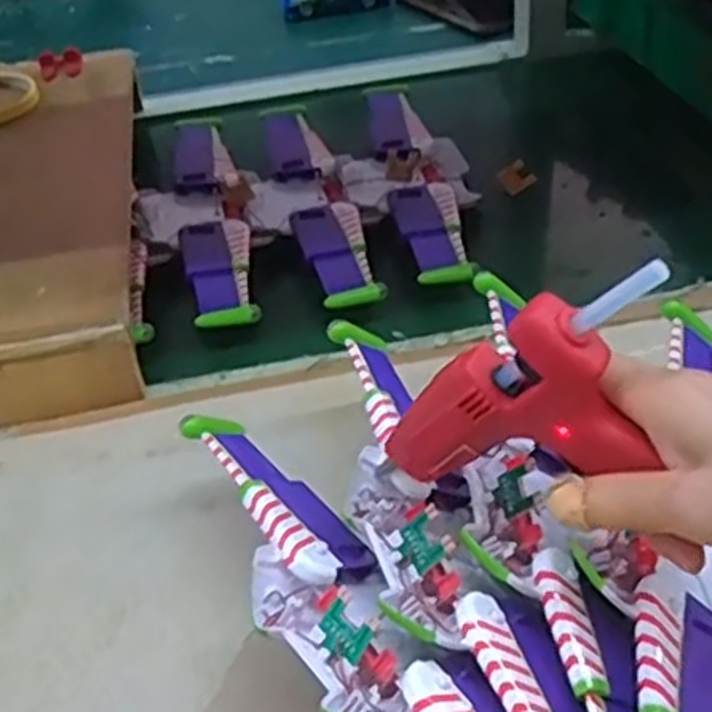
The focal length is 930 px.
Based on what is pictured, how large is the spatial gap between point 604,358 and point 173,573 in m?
0.266

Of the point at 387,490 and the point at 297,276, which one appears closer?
the point at 387,490

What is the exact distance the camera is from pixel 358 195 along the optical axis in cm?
74.4

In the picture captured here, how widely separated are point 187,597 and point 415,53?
686 millimetres

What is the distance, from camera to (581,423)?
35.6cm

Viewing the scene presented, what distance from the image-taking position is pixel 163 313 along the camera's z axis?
2.190 feet

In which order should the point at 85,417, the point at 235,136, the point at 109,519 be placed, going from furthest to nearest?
the point at 235,136
the point at 85,417
the point at 109,519

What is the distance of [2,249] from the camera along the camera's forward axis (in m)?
0.630

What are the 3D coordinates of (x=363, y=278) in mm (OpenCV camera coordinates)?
(5, -54, 650)

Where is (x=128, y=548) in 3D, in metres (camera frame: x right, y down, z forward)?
(-0.124, 0.105, 0.512)

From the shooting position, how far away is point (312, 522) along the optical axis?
0.443 meters

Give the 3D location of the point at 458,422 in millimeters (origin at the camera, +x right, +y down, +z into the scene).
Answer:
(42, 27, 382)

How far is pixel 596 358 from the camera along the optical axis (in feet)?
1.125

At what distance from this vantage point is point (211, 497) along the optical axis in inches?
20.77

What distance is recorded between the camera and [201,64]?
1.005 meters

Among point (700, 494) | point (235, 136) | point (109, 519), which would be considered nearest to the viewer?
point (700, 494)

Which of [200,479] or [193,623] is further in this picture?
[200,479]

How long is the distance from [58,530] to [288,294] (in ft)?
0.846

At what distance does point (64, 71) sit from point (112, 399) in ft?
1.361

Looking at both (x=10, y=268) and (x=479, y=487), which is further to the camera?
(x=10, y=268)

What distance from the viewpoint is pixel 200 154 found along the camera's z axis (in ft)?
2.608

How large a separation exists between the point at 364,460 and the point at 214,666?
122mm

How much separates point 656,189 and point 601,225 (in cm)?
8.9
